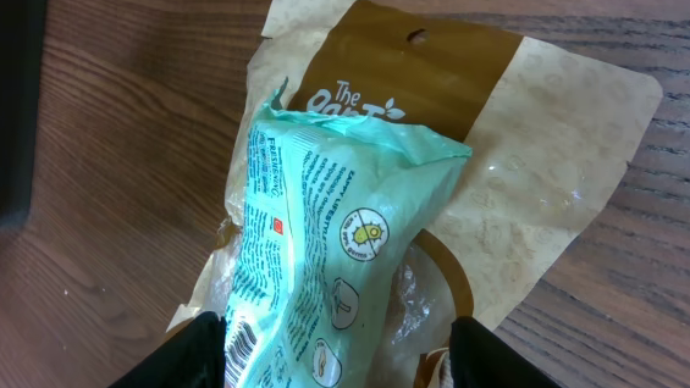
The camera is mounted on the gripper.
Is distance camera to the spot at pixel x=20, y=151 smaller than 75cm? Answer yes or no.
Yes
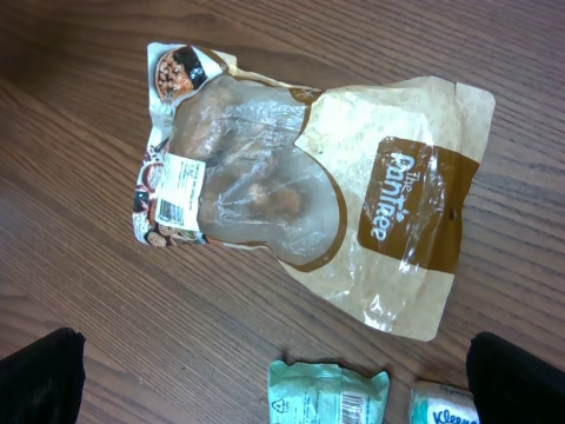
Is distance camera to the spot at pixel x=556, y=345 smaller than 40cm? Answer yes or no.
Yes
